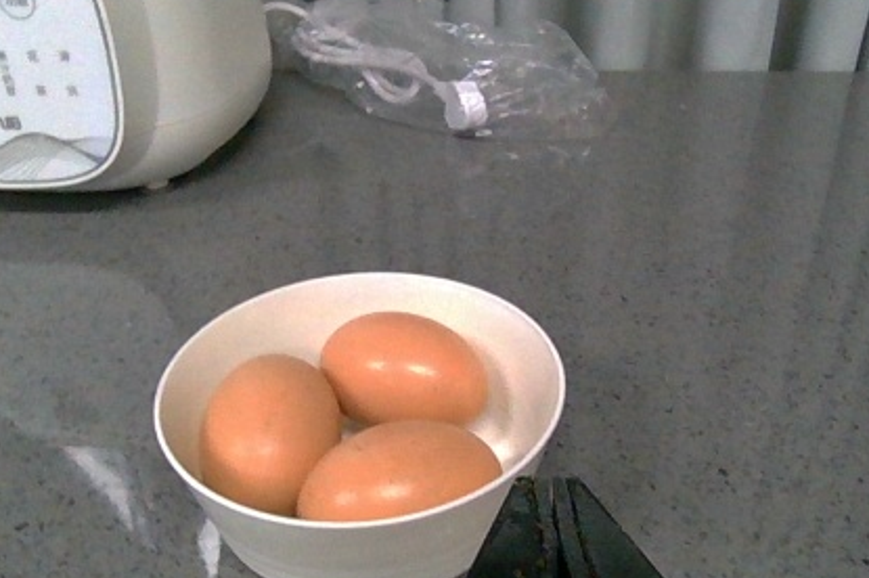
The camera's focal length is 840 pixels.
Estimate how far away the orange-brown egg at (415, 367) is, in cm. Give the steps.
True size ≈ 5.2 cm
Endpoints: (321, 366), (484, 369)
Apparent size = √((484 - 321)² + (369 - 366)²) = 163 px
Distance = focal length × true size / apparent size = 840 × 5.2 / 163 = 26.8 cm
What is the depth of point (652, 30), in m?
0.67
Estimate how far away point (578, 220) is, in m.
0.43
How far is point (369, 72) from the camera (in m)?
0.58
